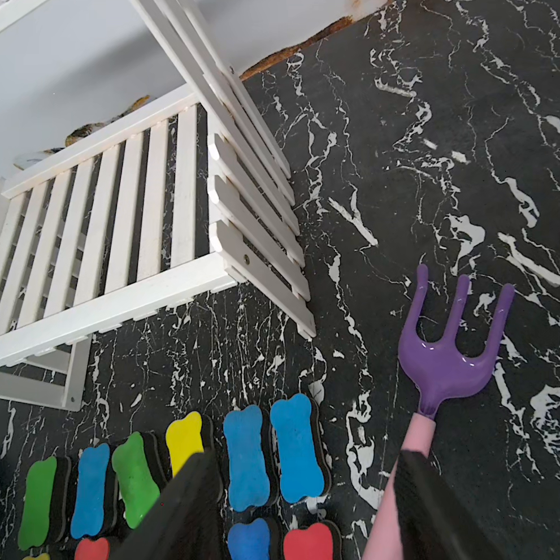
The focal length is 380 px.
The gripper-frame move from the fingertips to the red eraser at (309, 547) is 0.1 cm to the right, 20.5 cm down and 9.1 cm forward.
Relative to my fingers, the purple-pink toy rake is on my right.
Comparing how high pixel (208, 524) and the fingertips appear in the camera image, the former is lower.
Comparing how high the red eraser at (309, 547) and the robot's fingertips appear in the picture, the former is lower.
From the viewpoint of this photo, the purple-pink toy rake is 28.9 cm away.
